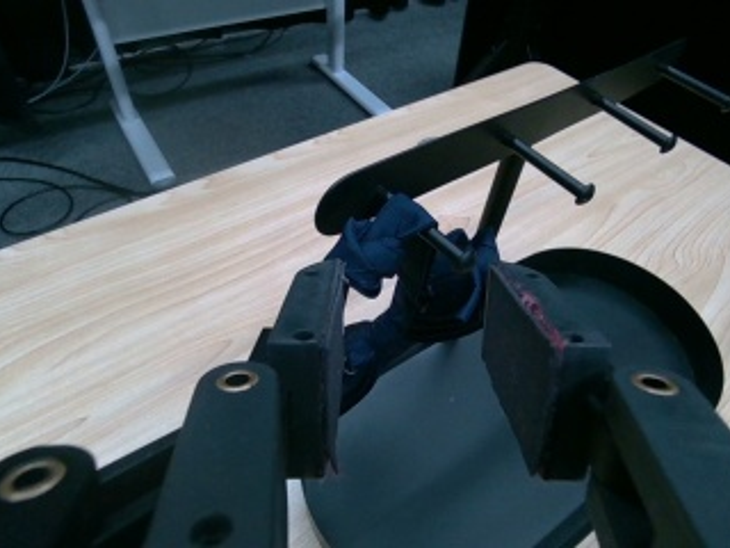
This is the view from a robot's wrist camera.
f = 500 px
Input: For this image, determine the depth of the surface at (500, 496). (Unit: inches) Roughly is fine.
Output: 11 in
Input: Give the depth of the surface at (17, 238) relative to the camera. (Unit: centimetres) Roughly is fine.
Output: 122 cm
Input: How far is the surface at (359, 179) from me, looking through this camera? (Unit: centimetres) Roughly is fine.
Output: 16 cm
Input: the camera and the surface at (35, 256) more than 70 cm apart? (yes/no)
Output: No
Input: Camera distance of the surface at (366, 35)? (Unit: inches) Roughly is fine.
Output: 81 in
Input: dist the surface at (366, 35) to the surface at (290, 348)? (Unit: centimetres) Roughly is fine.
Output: 222 cm
